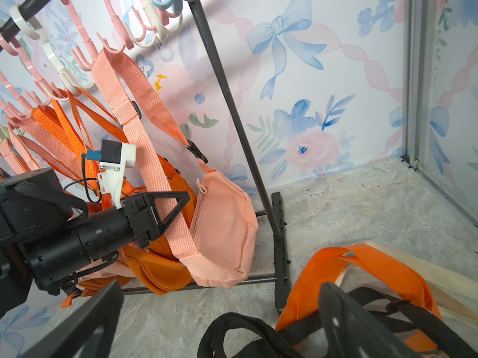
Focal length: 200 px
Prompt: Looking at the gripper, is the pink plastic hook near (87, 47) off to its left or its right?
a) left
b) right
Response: a

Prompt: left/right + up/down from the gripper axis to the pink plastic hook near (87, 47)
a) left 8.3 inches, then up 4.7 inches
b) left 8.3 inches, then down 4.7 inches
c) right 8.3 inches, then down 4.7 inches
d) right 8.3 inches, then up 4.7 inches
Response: a

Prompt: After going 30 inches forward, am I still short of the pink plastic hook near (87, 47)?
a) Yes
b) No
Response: b

